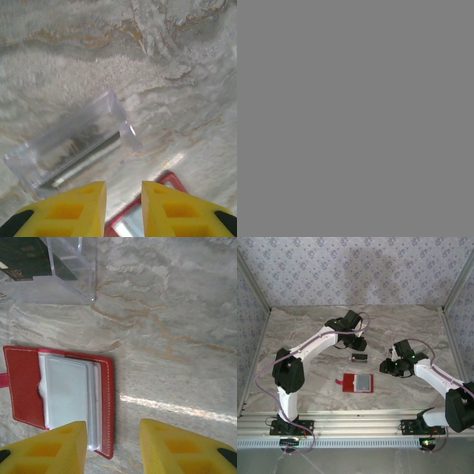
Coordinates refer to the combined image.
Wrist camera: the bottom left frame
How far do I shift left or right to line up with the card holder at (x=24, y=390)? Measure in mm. Left: 110 millimeters
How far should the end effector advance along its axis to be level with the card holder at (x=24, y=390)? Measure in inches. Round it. About 5 inches
